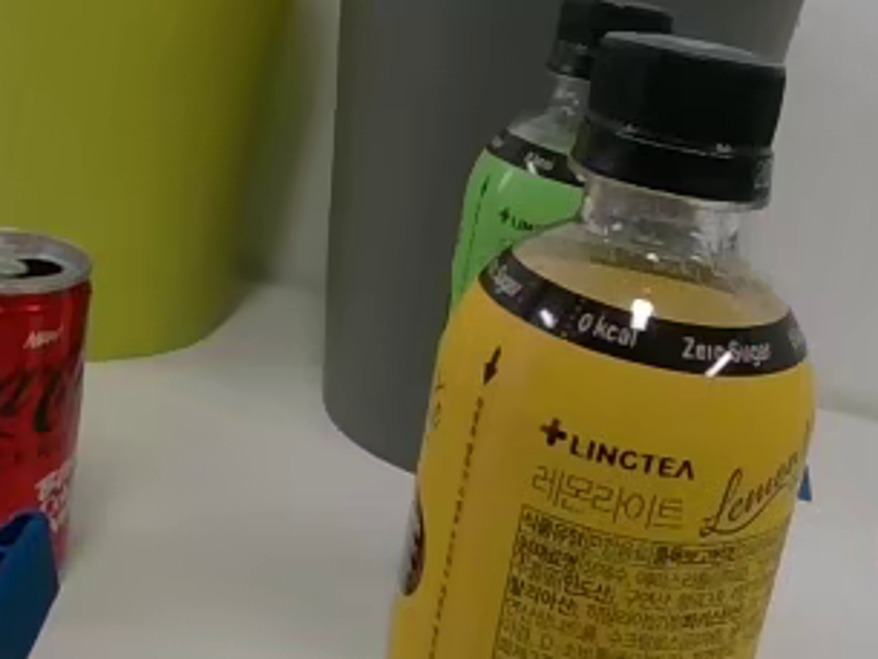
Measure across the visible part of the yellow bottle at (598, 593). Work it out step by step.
Real size ~ 5.8 cm
Edges: (408, 562), (763, 620)
Size in the image = sqrt((763 - 408)**2 + (620 - 562)**2) = 360 px
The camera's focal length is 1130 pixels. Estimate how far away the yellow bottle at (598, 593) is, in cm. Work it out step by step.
Depth = focal length * real size / size in the image = 1130 * 5.8 / 360 = 18.2 cm
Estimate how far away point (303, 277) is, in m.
0.64
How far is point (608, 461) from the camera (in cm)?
16.2
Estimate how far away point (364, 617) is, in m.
0.36
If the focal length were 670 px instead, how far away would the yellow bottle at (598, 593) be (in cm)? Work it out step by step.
Depth = focal length * real size / size in the image = 670 * 5.8 / 360 = 10.8 cm
